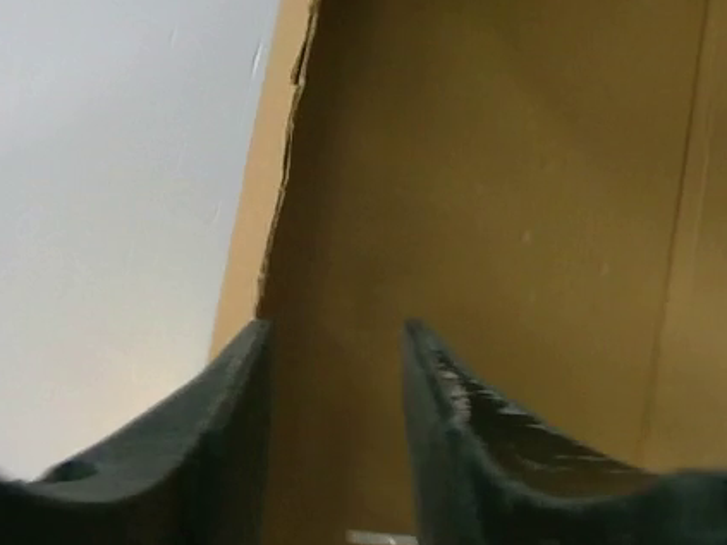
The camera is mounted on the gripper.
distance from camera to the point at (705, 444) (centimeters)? The depth is 27.6 centimeters.
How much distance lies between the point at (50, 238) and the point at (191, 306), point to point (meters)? roughly 0.146 meters
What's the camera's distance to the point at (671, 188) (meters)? Looks like 0.298 meters.
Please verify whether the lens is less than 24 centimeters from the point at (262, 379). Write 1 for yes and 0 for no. 1
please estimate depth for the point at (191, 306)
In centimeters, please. I'd estimate 64.6 centimeters.
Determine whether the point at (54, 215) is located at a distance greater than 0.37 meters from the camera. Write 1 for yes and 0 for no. 1
